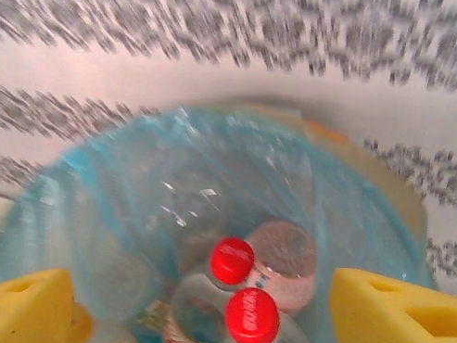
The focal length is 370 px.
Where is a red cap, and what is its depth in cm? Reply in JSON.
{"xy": [251, 311], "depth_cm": 20.0}
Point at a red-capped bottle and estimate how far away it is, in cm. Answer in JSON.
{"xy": [194, 329], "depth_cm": 29.0}
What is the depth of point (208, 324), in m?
0.291
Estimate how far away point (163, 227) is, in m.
0.332
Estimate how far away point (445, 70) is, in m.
0.253
